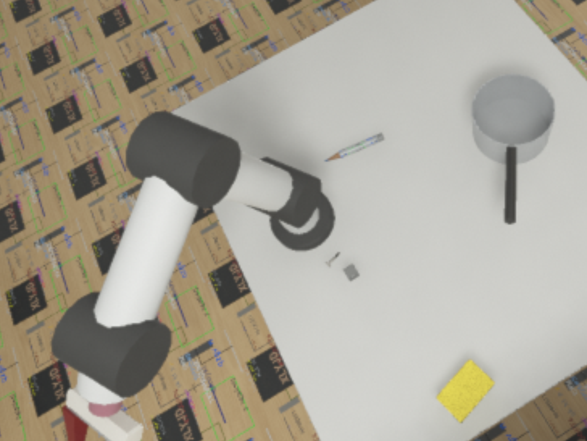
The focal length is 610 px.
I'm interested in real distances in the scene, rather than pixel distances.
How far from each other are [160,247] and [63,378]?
176.1 centimetres

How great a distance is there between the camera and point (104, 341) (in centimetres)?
84.3

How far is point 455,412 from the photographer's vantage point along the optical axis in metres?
1.088

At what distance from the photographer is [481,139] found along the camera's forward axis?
120.6 centimetres

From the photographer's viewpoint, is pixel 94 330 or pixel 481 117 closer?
pixel 94 330

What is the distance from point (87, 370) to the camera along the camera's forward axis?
85.6cm

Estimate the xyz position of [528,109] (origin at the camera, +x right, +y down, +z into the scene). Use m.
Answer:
(0.513, -0.242, 1.262)

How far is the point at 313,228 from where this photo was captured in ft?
4.176

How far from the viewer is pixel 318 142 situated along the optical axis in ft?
4.522

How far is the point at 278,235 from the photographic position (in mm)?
1290

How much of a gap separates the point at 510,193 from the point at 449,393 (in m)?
0.381

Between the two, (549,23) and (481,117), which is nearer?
(481,117)

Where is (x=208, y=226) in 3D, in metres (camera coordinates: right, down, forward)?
(-0.321, 0.019, 2.451)

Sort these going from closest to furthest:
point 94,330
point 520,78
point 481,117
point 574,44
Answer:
point 94,330
point 520,78
point 481,117
point 574,44

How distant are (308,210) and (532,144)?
0.464 meters

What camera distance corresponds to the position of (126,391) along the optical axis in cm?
86.6

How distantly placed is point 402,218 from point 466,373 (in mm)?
335

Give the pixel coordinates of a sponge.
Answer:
(465, 391)

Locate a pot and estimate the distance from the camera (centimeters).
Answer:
[512,121], 126.3 centimeters
